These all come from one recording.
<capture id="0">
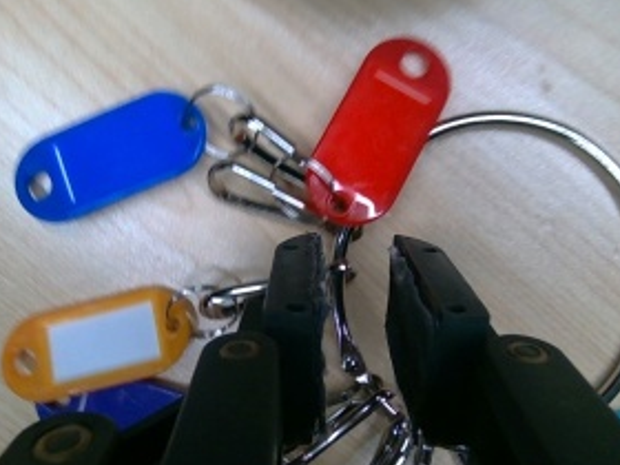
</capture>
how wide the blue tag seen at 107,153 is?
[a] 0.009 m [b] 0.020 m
b
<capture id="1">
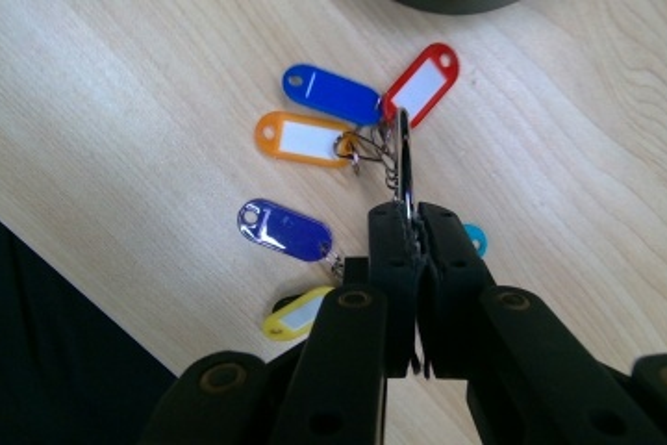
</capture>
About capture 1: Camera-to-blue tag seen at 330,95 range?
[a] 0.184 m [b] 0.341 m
a
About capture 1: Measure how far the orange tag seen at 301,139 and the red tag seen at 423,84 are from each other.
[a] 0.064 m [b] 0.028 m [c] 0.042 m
a
